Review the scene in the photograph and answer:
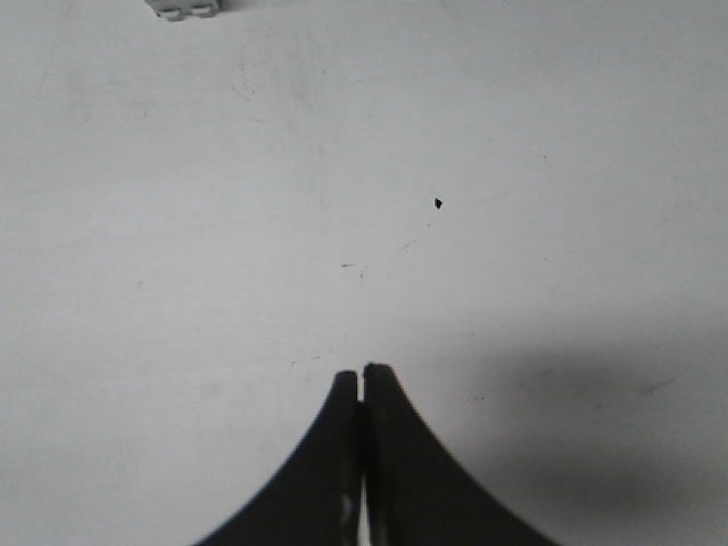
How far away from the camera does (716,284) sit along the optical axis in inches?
10.92

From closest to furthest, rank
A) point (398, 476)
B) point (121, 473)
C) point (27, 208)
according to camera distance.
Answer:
point (398, 476), point (121, 473), point (27, 208)

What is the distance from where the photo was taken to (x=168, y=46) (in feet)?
1.01

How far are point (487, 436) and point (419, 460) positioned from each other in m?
0.21

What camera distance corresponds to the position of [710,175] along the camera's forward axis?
0.29 metres

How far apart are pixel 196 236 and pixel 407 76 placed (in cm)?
14.0

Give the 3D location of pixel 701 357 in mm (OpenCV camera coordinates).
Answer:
(164, 47, 272)

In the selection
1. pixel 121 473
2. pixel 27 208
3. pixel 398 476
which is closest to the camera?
pixel 398 476

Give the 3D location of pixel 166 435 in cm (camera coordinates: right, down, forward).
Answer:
(-9.6, 8.7, 27.9)

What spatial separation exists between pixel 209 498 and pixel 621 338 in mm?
215

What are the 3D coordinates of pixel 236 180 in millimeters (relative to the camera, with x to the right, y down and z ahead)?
(-66, -42, 297)

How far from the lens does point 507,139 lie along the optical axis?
0.962 feet

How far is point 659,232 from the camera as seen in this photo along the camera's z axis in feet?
0.93

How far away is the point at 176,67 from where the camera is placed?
307mm

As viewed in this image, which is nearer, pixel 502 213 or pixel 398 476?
pixel 398 476

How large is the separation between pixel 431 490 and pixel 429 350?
21.0 centimetres

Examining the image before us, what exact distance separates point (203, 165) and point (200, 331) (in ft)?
0.29

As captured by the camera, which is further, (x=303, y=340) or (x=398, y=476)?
(x=303, y=340)

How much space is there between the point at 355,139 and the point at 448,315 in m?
0.10

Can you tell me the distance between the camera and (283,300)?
0.939 ft

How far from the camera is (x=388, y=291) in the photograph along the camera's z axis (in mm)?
284

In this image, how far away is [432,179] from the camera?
29.2cm

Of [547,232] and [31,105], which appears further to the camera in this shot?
[31,105]
